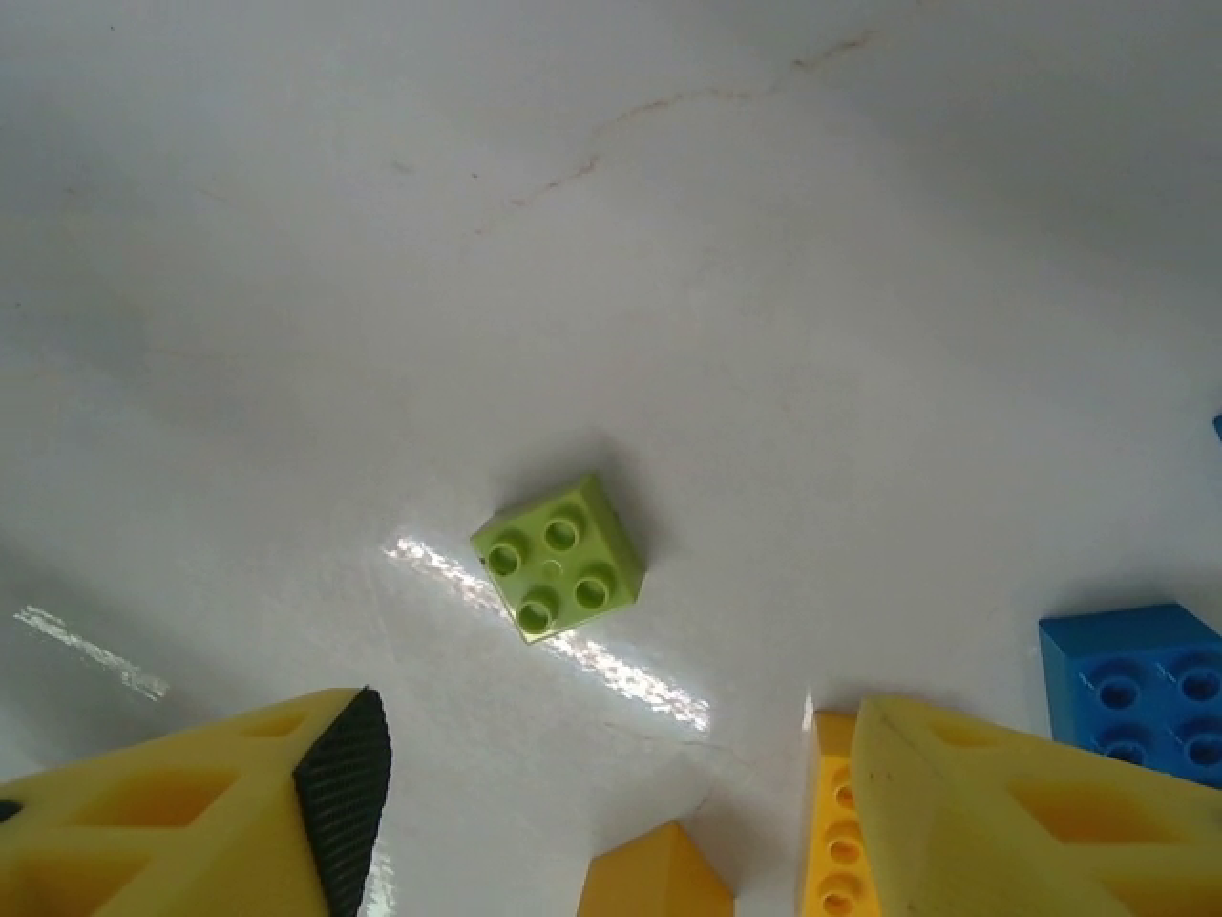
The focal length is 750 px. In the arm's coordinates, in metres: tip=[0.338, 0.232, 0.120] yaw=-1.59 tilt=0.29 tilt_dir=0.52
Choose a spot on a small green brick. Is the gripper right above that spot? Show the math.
Small green brick: at (558, 554)
Where the gripper would land: (676, 501)
Gap right in the image ~ -0.028 m
Gap up in the image ~ -0.010 m
Image right, in the arm's axes = (cos(yaw), sin(yaw)) = (cos(-1.59), sin(-1.59)) = (-0.019, -1.000)
Image up, in the arm's axes = (-sin(yaw), cos(yaw)) = (1.000, -0.019)
Move = gap right * image right + gap up * image up = -0.028 * (-0.019, -1.000) + (-0.010) * (1.000, -0.019) = (-0.009, 0.028) m
Goal = tip + move = (0.338, 0.232) + (-0.009, 0.028) = (0.329, 0.260) m
Distance to move = sqrt((-0.009)**2 + 0.028**2) = 0.029 m
Lined up (within 0.02 m)? 0.029 >= 0.02, so no
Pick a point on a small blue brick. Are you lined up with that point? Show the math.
Small blue brick: at (1135, 673)
Where the gripper would land: (676, 501)
Gap right in the image ~ 0.104 m
Gap up in the image ~ -0.029 m
Image right, in the arm's axes = (cos(yaw), sin(yaw)) = (cos(-1.59), sin(-1.59)) = (-0.019, -1.000)
Image up, in the arm's axes = (-sin(yaw), cos(yaw)) = (1.000, -0.019)
Move = gap right * image right + gap up * image up = 0.104 * (-0.019, -1.000) + (-0.029) * (1.000, -0.019) = (-0.031, -0.103) m
Goal = tip + move = (0.338, 0.232) + (-0.031, -0.103) = (0.307, 0.129) m
Distance to move = sqrt((-0.031)**2 + (-0.103)**2) = 0.108 m
Lined up (within 0.02 m)? 0.108 >= 0.02, so no
